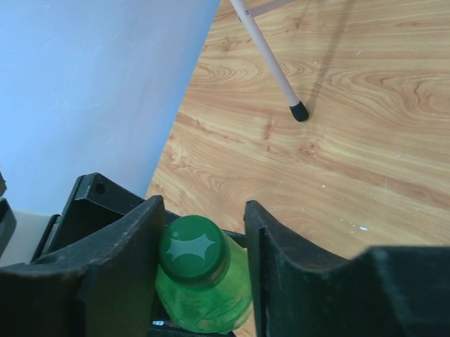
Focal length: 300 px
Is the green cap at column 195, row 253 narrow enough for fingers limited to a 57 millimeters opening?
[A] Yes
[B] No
A
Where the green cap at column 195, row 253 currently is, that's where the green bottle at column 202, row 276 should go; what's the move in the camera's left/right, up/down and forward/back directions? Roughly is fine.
3 millimeters to the left, then 8 millimeters up, then 4 millimeters forward
